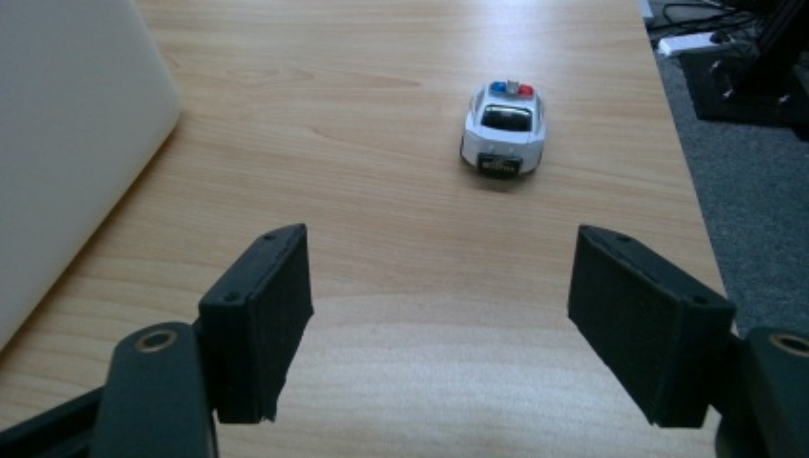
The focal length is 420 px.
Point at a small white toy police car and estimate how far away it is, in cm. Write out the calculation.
Pixel: (504, 132)
Edge pixels: (496, 177), (513, 83)
Apparent size = √((513 - 496)² + (177 - 83)²) = 96 px
Real size ≈ 4.6 cm
Depth = focal length · real size / apparent size = 420 · 4.6 / 96 = 20.1 cm
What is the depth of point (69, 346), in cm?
17.3
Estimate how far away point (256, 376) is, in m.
0.070
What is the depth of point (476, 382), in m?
0.159
